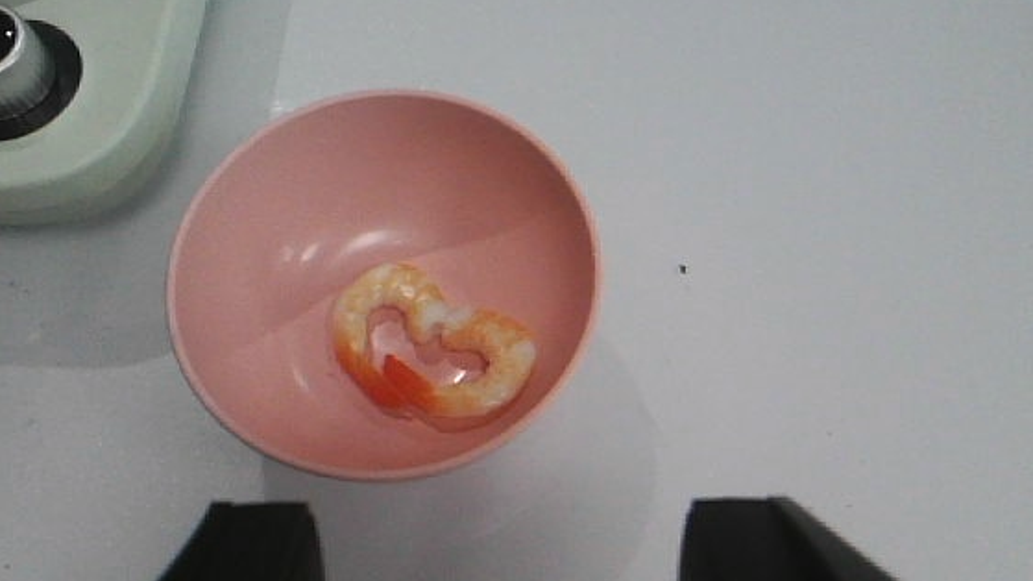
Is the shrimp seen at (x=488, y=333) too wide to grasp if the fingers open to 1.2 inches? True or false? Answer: true
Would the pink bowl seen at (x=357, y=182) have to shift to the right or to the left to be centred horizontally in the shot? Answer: right
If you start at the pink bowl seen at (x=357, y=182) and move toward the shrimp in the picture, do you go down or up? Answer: down
